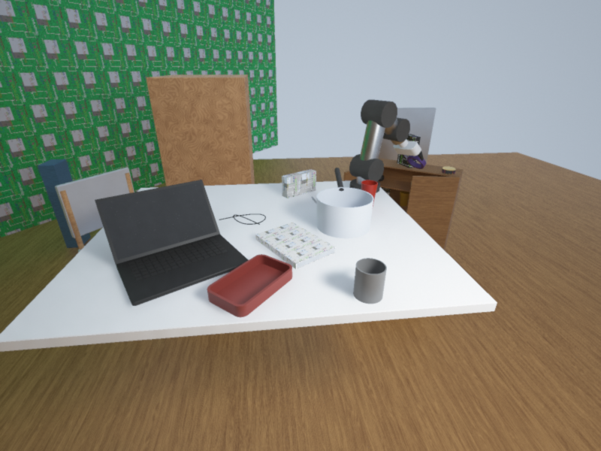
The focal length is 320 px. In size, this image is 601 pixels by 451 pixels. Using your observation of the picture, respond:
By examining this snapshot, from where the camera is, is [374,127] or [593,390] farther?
[593,390]

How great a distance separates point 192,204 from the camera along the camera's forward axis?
3.559 feet

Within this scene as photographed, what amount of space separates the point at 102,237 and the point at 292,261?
2.234 feet

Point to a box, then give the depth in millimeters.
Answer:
[298, 183], 1454 millimeters

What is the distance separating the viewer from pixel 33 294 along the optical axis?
2.260 metres

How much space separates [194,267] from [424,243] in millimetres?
732

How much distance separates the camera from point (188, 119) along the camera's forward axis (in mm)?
2126

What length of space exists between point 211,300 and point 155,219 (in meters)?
0.379

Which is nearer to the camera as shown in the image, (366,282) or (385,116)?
(366,282)

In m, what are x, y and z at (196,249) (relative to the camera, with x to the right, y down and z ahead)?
(-0.325, 0.076, 1.014)

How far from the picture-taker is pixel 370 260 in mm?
832

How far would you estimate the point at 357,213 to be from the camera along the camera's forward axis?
42.14 inches

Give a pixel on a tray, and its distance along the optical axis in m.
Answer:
(249, 285), 0.866 m

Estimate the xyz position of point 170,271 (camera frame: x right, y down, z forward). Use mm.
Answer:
(-364, 129, 906)

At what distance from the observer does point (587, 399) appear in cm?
155.6

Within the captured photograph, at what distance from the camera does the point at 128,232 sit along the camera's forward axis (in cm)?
97.2

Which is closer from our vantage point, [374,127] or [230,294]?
[230,294]

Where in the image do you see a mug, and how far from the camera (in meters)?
(369, 283), 0.777 meters

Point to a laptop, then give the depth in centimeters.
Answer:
(165, 240), 102.0 centimeters

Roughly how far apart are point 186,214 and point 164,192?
0.326 feet

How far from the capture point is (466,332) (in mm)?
1946
